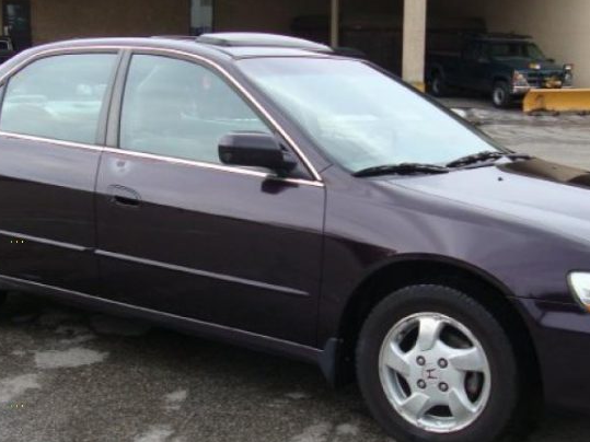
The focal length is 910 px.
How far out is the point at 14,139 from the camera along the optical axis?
4.79 meters

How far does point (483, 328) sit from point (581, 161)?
10514 millimetres

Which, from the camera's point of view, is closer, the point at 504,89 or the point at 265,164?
the point at 265,164

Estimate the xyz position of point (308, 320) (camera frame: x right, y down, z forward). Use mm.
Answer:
(54, 409, 3720)

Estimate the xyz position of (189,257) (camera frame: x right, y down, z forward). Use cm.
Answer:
(-46, 16, 401)

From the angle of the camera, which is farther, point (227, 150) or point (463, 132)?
point (463, 132)

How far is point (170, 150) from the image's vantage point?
4.20 meters

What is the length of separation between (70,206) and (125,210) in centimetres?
37

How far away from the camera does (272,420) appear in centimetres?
388

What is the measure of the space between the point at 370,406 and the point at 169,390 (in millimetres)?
1066

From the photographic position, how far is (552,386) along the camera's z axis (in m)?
3.26

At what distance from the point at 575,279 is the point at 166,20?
31.0m

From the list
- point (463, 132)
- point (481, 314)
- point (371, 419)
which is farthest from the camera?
point (463, 132)

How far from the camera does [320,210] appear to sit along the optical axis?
367cm

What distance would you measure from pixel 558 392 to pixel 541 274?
0.44 metres

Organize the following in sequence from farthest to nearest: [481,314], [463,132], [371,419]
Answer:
[463,132] → [371,419] → [481,314]

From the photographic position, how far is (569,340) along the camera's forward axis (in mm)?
3175

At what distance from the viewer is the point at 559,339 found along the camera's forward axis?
3188 mm

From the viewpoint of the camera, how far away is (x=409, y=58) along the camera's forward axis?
2254 cm

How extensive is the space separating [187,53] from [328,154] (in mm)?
973

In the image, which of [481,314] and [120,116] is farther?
[120,116]

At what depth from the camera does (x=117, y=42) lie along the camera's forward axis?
4.61 metres

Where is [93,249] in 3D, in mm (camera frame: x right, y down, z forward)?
(-968, 141, 4379)
